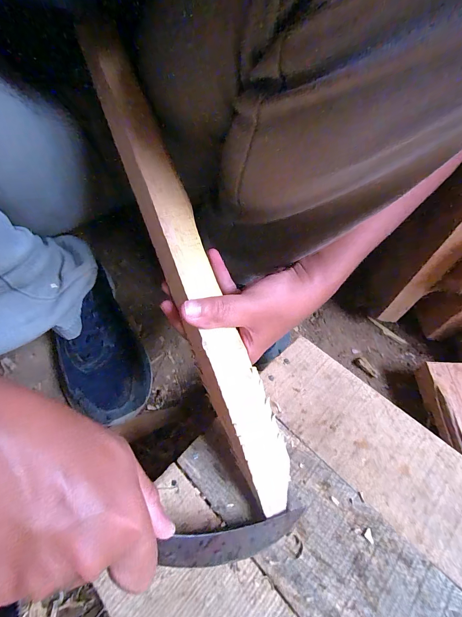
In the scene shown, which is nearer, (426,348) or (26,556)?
(26,556)

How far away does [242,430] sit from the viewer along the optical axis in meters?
0.21

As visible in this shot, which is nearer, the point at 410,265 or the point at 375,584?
the point at 375,584

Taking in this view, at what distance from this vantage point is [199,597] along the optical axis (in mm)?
194

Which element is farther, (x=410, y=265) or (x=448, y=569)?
(x=410, y=265)

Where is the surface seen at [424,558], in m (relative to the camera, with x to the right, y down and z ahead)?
(0.139, 0.181, 0.210)

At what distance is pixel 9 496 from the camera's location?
121 mm

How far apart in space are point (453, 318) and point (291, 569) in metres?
0.35

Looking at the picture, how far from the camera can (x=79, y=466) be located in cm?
14.4

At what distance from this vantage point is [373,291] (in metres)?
0.44

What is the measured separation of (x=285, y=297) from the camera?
240 millimetres

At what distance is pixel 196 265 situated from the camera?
0.22m

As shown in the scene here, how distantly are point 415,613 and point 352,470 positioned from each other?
8.5 cm

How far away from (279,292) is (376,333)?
0.917 feet

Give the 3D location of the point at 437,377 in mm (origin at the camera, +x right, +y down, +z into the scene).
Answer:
(253, 85, 358)

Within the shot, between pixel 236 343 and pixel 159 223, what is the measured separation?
108 mm

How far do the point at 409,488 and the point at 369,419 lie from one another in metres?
0.06

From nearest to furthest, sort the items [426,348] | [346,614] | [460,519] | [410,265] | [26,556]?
1. [26,556]
2. [346,614]
3. [460,519]
4. [410,265]
5. [426,348]

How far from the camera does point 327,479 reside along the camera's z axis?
0.24 meters

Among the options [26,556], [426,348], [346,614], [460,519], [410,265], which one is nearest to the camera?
[26,556]

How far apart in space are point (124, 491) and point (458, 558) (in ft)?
0.80

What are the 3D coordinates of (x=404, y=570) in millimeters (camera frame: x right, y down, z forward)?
(122, 186, 206)

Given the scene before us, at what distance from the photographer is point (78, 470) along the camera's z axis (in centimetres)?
14.2
